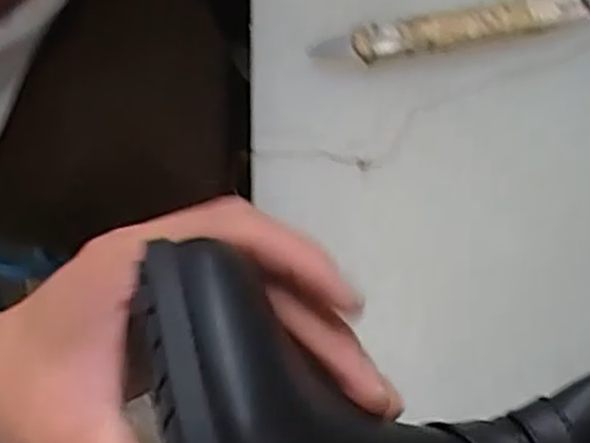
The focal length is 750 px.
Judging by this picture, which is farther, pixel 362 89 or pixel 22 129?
pixel 22 129

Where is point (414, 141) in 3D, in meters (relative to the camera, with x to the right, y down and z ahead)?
(0.063, -0.042, 0.394)

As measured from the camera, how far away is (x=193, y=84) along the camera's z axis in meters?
0.622

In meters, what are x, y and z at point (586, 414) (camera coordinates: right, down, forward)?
(0.101, 0.067, 0.253)

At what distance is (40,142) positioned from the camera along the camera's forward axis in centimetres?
62.8

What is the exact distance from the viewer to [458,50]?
42.6 cm

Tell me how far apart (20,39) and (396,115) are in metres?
0.334

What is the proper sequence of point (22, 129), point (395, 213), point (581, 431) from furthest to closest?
point (22, 129) → point (395, 213) → point (581, 431)

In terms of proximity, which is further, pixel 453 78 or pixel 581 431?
pixel 453 78

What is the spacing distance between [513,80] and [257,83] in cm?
14.2

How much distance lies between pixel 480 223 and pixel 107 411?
0.727ft

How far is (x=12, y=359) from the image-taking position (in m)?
0.273

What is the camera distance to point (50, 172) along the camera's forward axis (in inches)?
25.16

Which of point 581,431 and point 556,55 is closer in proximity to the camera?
point 581,431

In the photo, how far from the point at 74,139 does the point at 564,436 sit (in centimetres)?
48.5

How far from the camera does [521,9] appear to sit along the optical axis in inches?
16.85

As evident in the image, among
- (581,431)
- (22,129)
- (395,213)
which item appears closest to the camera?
(581,431)

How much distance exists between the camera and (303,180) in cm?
39.6

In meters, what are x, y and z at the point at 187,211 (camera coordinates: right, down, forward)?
(-0.037, -0.003, 0.263)

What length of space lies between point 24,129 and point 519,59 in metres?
0.400

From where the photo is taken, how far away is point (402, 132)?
0.397m

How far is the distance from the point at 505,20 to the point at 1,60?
14.66 inches

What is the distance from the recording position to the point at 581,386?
261 mm
